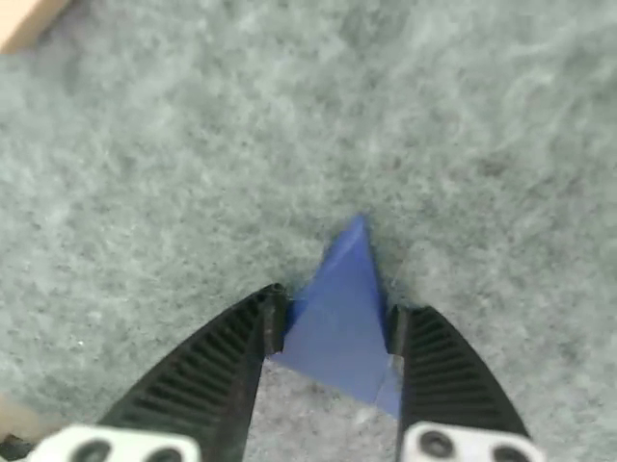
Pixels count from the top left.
dist the spot at 565,115 to the blue triangle at 339,289? Give it in cm. A rough figure will do.

6 cm

The blue triangle at 339,289 — depth? Give it in cm. A rough figure will do.

11 cm

Give me the range from the camera to the spot at 360,248. Give it in cm. A rough figure will do.

11 cm

i need the depth for the spot at 530,124
Give it in cm. A rough figure will do.

10 cm

